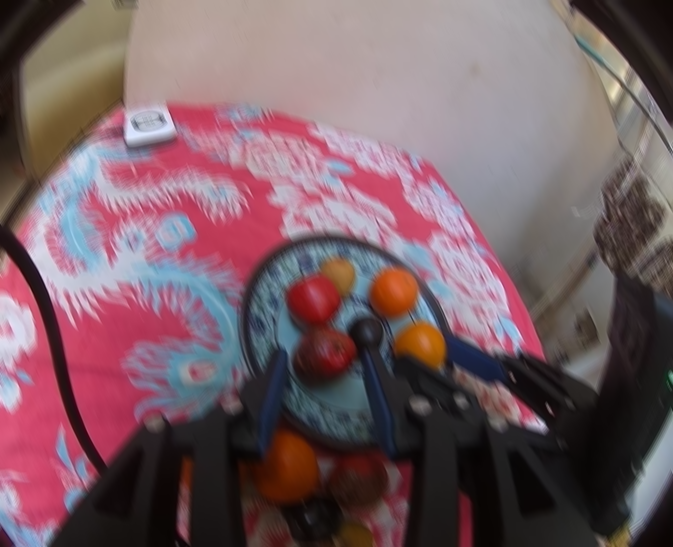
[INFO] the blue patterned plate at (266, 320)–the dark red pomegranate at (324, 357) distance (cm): 4.5
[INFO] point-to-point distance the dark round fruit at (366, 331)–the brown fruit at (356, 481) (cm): 8.2
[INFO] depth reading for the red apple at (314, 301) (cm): 13.6
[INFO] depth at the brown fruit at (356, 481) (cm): 8.8
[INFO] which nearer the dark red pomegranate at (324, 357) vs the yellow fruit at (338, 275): dark red pomegranate
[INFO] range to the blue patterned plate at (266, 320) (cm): 14.4
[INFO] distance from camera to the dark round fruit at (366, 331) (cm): 14.5
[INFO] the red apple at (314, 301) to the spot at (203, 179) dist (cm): 15.9
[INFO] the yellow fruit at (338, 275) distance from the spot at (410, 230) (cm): 15.0
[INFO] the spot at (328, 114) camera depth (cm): 35.9
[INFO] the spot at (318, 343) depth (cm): 11.9
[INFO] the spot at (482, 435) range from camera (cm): 6.1
